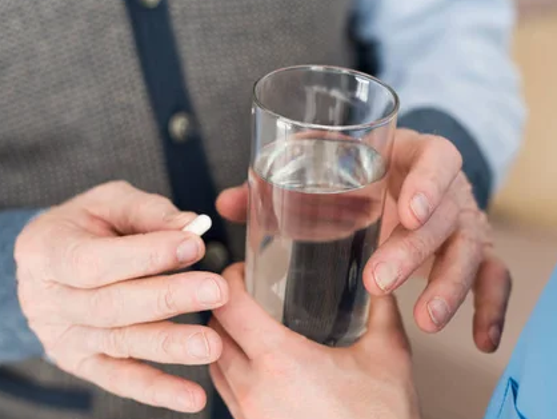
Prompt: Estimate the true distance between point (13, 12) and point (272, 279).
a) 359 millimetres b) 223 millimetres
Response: b

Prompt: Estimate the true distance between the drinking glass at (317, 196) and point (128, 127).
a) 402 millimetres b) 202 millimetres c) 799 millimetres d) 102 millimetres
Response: b

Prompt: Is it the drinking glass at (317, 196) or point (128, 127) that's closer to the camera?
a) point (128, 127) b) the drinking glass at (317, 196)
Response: b

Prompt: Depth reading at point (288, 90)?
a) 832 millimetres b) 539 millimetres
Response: b

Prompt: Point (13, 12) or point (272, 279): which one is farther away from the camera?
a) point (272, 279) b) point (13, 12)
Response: b

